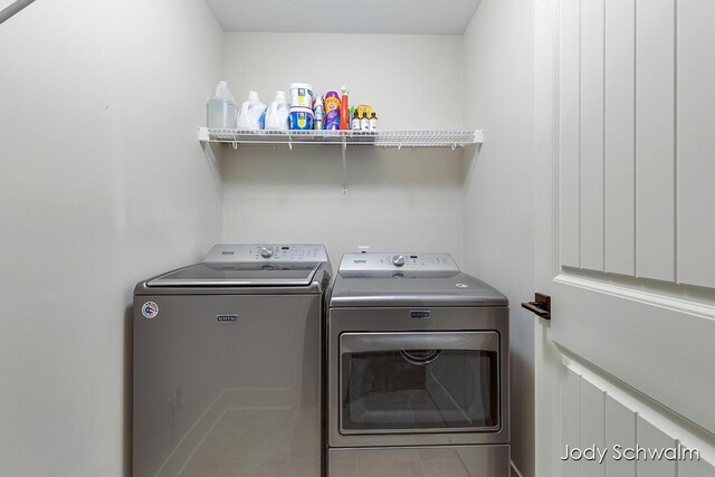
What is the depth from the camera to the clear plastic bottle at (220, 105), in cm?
197.9
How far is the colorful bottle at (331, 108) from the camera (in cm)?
198.0
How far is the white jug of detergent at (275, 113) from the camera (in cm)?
195.4
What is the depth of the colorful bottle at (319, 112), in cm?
197.0
